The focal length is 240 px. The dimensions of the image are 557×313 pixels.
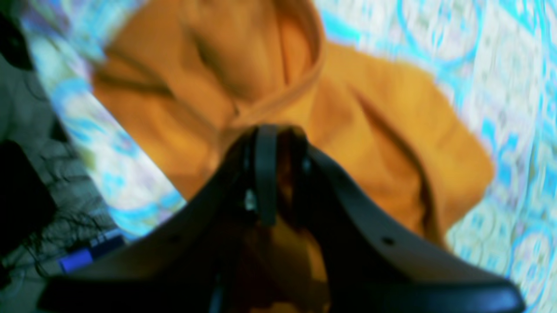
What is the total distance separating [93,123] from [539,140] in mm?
355

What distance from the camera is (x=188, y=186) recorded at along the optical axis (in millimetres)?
134

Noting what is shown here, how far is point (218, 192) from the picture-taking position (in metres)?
0.077

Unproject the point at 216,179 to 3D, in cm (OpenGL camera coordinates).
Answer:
(-2.2, -0.8, -8.5)

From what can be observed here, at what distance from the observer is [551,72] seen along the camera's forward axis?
0.221m

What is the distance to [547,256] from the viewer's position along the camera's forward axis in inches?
8.56

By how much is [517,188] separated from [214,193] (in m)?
0.268

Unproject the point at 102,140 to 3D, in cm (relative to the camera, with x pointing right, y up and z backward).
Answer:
(-10.0, 0.9, -13.5)

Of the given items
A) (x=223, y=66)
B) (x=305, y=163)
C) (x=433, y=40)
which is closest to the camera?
(x=305, y=163)

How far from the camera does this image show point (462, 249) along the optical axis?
7.65 inches

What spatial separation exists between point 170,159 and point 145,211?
0.036m

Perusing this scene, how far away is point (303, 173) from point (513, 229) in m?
0.235

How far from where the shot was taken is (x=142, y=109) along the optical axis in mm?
133

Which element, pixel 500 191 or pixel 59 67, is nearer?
pixel 59 67

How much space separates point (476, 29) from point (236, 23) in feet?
0.674

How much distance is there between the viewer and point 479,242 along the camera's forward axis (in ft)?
0.653

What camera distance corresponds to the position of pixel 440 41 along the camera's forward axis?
191 mm

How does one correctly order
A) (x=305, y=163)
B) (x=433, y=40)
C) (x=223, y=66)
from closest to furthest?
(x=305, y=163)
(x=223, y=66)
(x=433, y=40)

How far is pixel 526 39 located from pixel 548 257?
20.3 cm

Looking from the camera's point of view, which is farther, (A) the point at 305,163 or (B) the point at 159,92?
(B) the point at 159,92

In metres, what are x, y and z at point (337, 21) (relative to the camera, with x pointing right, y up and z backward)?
(0.042, 0.097, -0.170)

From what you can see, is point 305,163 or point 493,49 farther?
point 493,49

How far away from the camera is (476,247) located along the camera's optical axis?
19.8cm
